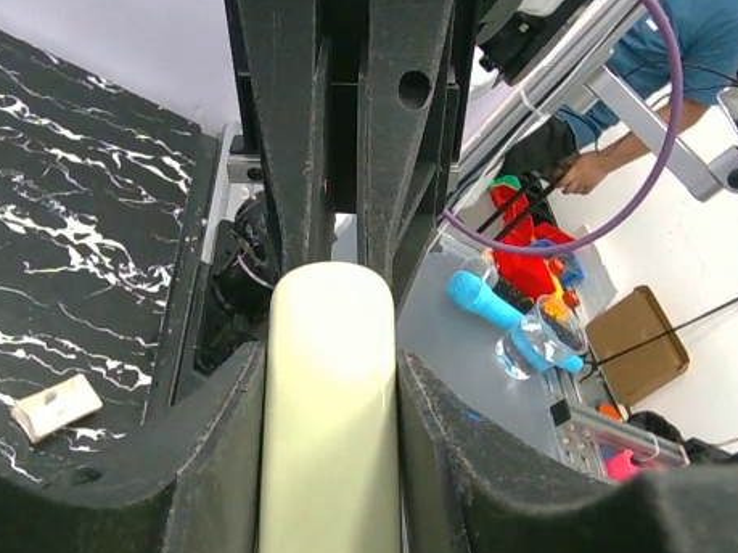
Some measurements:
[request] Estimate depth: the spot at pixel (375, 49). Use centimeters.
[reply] 15.6 cm
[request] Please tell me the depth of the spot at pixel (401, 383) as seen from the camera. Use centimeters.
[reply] 12.3 cm
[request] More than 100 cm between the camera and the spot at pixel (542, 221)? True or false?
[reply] true
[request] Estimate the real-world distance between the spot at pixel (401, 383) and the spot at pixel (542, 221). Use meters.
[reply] 3.368 m
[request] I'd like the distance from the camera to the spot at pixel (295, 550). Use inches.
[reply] 4.5 in
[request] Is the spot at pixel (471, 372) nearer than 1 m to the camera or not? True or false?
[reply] true
